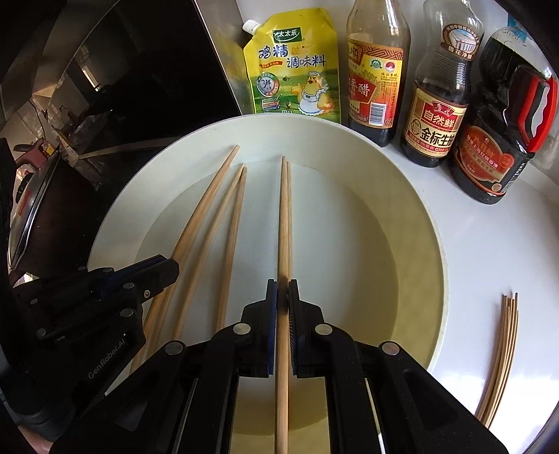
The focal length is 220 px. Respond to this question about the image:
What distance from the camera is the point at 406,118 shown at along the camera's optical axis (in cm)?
19.2

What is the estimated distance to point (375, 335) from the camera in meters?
0.135

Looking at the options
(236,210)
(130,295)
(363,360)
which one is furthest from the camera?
(236,210)

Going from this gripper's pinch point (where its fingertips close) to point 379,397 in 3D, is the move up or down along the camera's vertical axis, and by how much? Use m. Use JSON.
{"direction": "down", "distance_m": 0.017}

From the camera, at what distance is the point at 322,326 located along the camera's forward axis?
0.257 feet

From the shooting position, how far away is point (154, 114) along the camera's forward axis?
27.9cm

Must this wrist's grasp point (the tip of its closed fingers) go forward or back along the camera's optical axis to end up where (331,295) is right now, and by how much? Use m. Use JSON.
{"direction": "forward", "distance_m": 0.026}

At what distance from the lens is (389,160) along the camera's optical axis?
12.8 centimetres

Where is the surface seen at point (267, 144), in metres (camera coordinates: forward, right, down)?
(0.201, -0.013, -0.094)

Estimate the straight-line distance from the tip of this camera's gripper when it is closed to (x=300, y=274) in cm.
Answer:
4.0

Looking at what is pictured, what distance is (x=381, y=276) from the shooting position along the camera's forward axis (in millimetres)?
153

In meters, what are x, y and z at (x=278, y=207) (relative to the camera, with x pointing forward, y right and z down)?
(0.195, -0.002, -0.027)

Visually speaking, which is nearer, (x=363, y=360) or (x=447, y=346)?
(x=363, y=360)

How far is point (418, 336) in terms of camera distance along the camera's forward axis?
0.097 metres

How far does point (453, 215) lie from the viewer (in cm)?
18.2

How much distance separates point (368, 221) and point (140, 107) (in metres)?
0.400

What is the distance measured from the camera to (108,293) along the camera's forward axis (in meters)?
0.090

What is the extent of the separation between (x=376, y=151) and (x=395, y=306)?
0.378 ft

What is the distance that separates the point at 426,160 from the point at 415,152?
0.68 inches

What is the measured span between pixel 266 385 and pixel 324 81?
1.064 ft

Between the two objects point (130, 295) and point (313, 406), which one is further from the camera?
point (313, 406)

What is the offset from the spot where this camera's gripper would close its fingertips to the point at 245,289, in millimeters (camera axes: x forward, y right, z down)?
(40, -30, 5)

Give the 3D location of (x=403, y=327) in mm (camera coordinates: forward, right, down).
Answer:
(120, 84, 61)

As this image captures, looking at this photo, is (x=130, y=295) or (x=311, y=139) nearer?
(x=130, y=295)

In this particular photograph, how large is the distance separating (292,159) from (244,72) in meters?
0.161

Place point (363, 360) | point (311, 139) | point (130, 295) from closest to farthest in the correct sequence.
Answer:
point (363, 360) < point (130, 295) < point (311, 139)

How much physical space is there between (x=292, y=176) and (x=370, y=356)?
0.580 feet
